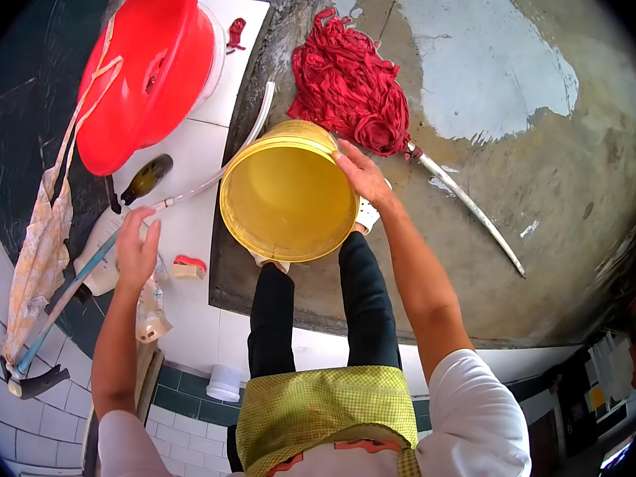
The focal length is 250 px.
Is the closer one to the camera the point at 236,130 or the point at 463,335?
the point at 463,335

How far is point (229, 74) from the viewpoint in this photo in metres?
0.45

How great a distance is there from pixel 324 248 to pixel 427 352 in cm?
30.9

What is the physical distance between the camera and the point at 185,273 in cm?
78.0

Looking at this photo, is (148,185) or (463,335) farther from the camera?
(148,185)

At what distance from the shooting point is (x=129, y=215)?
0.29 metres

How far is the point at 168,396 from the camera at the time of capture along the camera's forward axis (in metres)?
1.30

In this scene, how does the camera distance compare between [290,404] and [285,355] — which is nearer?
[290,404]

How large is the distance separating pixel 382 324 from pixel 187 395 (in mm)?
1750

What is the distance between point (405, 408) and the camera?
0.35m

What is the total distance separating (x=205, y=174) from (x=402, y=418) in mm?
710

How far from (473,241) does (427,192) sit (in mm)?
317

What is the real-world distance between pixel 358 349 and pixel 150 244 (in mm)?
420

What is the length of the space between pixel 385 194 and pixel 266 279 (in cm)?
43.9

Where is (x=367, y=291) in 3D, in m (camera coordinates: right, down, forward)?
(0.108, 0.115, 0.522)

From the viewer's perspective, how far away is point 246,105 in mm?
528

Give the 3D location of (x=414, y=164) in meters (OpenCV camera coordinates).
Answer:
(0.274, -0.211, 0.632)

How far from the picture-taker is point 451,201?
703 mm

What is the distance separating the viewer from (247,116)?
552 millimetres

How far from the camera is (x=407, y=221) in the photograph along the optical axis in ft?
1.15

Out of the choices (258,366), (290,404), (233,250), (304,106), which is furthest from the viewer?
(233,250)

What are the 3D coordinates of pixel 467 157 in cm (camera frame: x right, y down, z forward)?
(44.5, -24.5, 60.4)

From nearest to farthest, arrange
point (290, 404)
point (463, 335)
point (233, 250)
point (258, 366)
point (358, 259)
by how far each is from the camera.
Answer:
point (463, 335) < point (290, 404) < point (258, 366) < point (358, 259) < point (233, 250)
